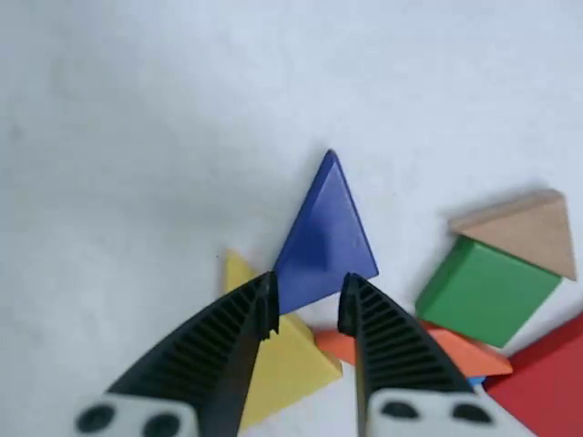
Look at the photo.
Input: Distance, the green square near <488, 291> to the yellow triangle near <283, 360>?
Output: 8.4 cm.
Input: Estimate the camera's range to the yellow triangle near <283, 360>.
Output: 16.9 cm.
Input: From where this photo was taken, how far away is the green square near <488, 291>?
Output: 14.6 cm.
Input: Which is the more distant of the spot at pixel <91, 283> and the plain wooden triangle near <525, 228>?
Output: The spot at pixel <91, 283>.
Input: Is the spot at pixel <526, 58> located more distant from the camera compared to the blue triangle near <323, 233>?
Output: No.
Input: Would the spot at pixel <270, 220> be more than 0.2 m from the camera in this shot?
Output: No.
